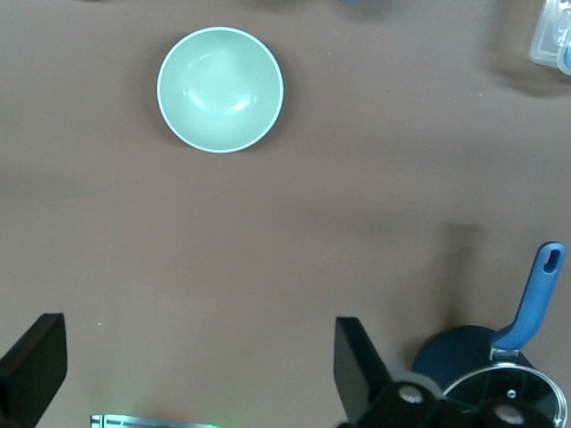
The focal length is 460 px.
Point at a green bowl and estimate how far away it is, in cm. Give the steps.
Location: (220, 89)
Edge pixels: (156, 90), (284, 90)
Apparent size = 284 - 156 = 128 px
Physical size: about 13.9 cm
Depth = focal length * physical size / apparent size = 460 * 13.9 / 128 = 50.0 cm
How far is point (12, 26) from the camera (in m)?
0.526
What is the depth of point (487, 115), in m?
0.550
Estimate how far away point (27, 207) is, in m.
0.589
